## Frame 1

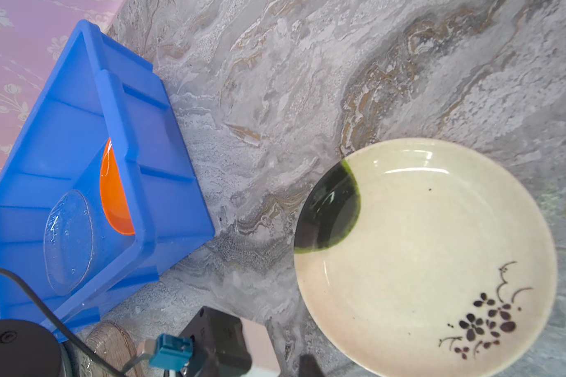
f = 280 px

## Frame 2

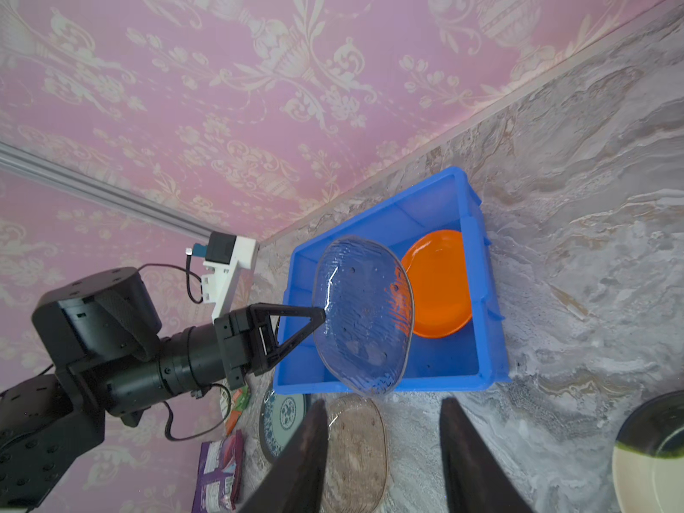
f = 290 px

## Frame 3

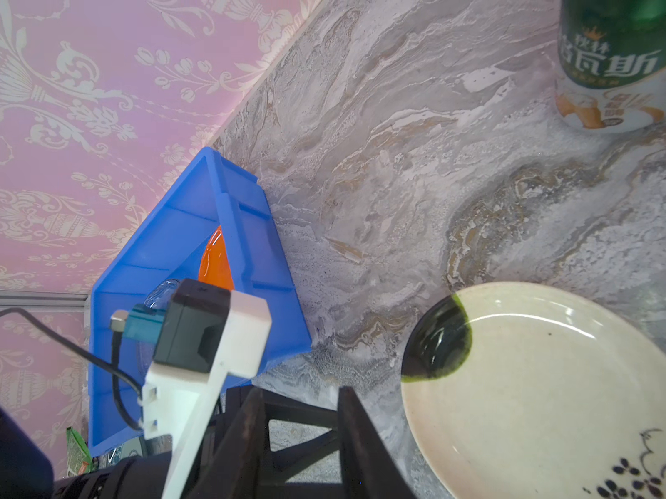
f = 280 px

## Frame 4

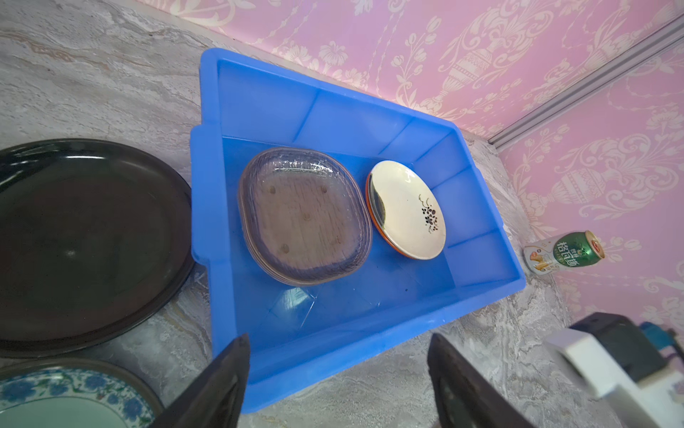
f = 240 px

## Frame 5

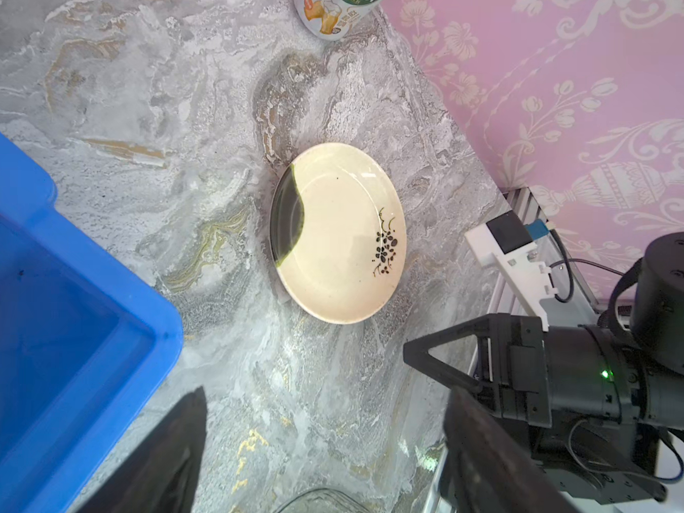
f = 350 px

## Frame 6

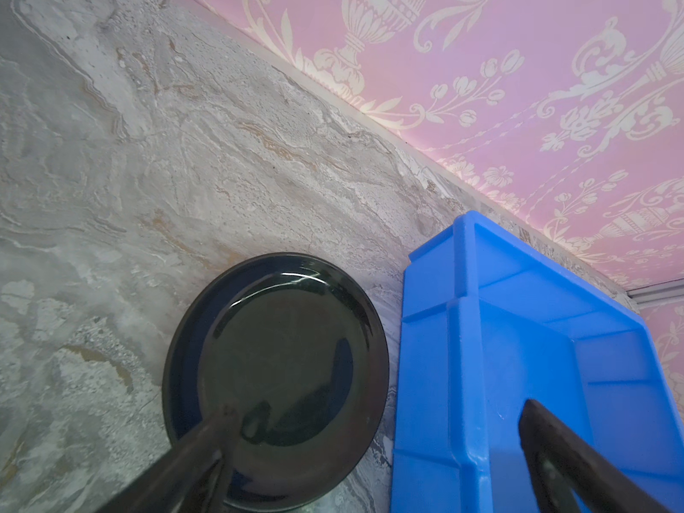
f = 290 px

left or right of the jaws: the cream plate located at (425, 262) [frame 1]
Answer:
right
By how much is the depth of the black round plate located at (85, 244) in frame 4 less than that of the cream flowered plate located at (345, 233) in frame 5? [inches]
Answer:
5.8 in
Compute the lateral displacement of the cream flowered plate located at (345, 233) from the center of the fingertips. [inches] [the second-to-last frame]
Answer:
0.8 in to the right
